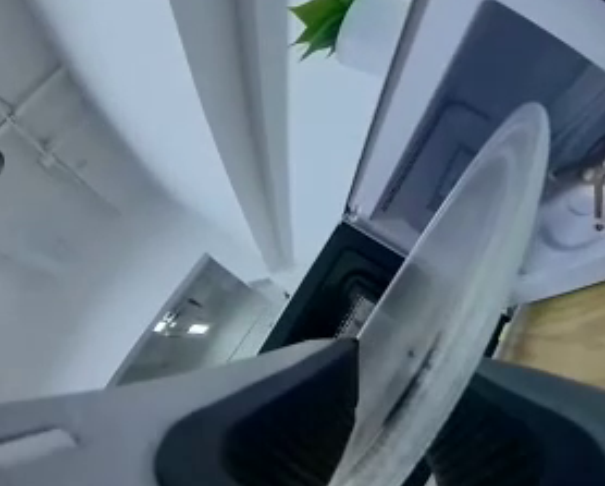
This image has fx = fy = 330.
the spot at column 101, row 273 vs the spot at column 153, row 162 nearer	The spot at column 153, row 162
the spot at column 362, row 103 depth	0.68 m
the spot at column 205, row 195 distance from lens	1.90 m
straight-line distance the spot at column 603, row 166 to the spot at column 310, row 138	0.82 m
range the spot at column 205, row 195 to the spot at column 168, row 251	1.76 m
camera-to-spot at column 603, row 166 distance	0.22 m
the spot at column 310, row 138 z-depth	0.96 m
